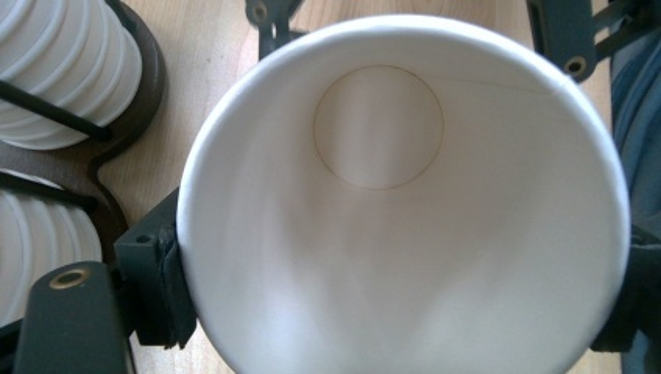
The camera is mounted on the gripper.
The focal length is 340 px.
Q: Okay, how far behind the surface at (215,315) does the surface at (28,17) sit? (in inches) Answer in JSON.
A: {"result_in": 2.1}
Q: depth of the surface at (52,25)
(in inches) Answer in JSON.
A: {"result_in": 5.0}
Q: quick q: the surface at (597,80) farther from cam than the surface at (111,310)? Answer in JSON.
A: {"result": true}
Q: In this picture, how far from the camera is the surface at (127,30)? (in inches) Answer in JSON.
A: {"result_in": 7.2}
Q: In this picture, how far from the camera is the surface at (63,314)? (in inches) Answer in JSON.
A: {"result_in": 1.8}
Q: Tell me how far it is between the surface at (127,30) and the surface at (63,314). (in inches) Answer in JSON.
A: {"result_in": 7.4}
